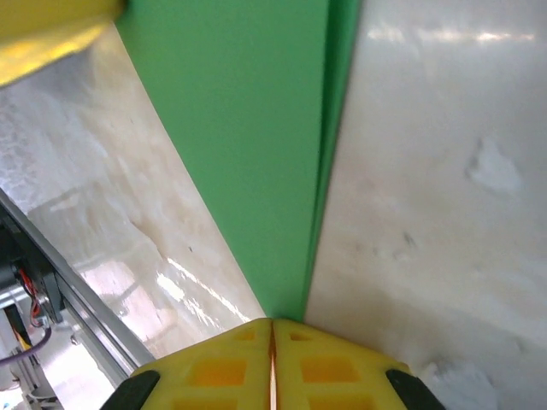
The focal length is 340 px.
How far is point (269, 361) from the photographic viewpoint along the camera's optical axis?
6.8 centimetres

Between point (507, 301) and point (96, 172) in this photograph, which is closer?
point (507, 301)

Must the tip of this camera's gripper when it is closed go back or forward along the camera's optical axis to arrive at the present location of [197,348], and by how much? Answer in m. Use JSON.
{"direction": "back", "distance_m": 0.020}

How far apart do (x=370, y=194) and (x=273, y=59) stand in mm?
31

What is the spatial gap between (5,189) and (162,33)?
332 mm

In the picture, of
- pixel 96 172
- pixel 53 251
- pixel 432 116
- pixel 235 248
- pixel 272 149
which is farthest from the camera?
pixel 53 251

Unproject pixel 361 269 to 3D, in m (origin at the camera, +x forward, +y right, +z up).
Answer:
(0.068, 0.018, -0.012)

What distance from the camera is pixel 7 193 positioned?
32.5 cm

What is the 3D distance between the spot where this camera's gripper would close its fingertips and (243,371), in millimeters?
26

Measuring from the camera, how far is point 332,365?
71mm

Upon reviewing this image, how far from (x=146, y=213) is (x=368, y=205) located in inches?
3.64

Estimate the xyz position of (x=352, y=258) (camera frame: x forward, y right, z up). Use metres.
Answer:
(0.068, 0.016, -0.010)

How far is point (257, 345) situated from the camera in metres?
0.074

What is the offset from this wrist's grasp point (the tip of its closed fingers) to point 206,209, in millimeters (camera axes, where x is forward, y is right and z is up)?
(5, -20, 35)

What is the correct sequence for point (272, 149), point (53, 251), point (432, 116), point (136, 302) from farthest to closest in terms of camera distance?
point (53, 251)
point (136, 302)
point (272, 149)
point (432, 116)

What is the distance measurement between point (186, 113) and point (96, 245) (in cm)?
12.9

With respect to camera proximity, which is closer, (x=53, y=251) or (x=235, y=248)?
(x=235, y=248)

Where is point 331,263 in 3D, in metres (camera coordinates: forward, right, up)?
(0.073, 0.012, -0.012)

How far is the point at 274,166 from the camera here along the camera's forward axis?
0.073 meters

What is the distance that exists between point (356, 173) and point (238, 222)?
0.038 metres

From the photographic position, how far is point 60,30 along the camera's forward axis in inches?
3.12

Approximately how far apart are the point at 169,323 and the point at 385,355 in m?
0.106

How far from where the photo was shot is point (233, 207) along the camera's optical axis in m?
0.088

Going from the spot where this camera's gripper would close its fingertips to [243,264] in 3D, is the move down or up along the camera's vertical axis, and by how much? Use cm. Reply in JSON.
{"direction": "up", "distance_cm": 2.0}

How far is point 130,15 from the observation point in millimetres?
90

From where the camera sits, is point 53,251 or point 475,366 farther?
point 53,251

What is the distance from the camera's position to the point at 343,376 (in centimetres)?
6.9
